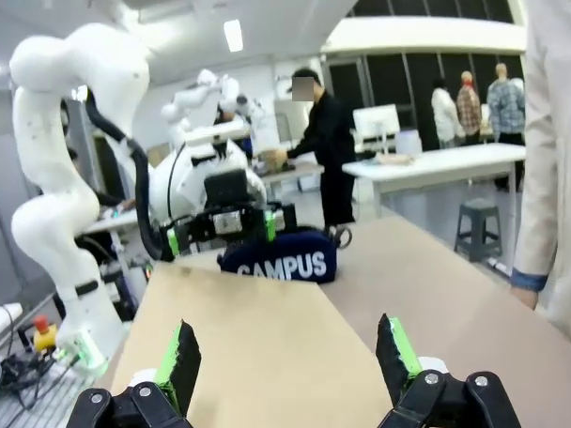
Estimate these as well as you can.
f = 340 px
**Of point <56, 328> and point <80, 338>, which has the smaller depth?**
Between point <56, 328> and point <80, 338>, the one closer to the camera is point <80, 338>.

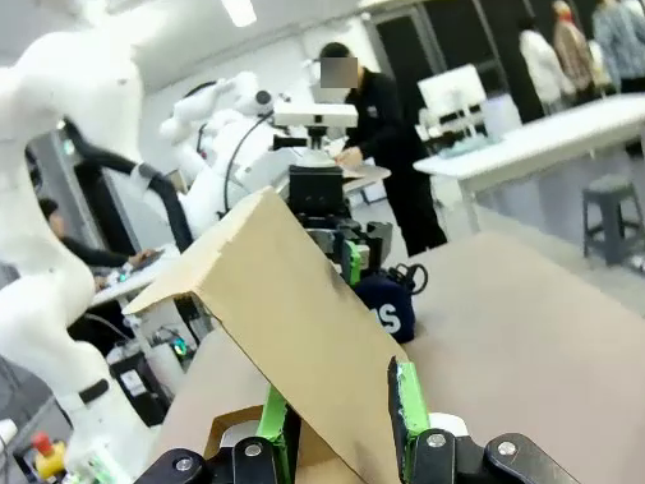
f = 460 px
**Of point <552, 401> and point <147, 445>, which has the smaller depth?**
Between point <552, 401> and point <147, 445>, the one closer to the camera is point <552, 401>.

